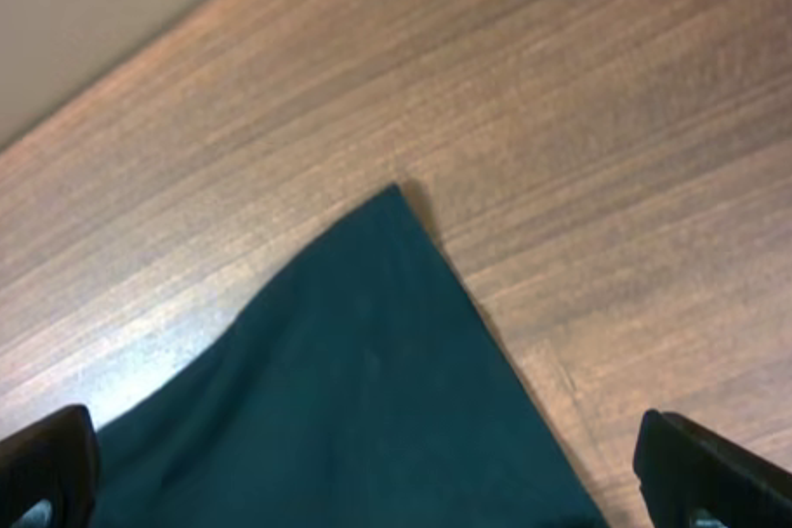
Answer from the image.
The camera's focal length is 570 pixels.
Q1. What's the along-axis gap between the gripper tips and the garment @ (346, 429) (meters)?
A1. To be level with the garment @ (346, 429), the gripper must still advance 0.164 meters.

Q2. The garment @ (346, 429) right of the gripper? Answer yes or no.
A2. No.

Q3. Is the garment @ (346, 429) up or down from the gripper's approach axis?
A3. In the tool frame, the vertical direction toward the garment @ (346, 429) is down.

